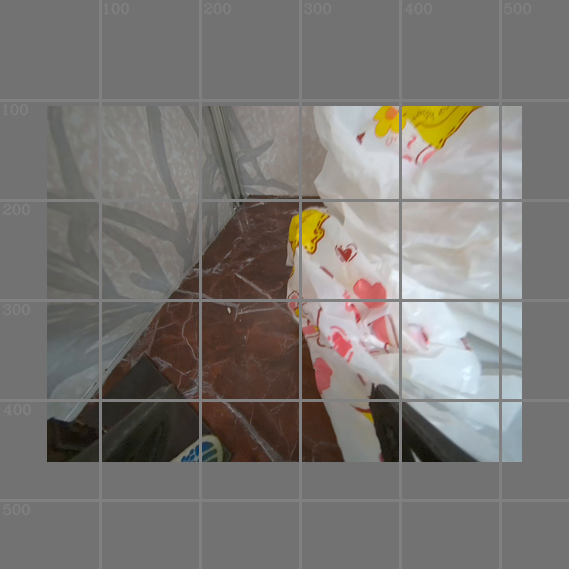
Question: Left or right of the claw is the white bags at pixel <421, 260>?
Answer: right

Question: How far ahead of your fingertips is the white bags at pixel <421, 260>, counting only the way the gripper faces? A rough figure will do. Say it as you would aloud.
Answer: six centimetres

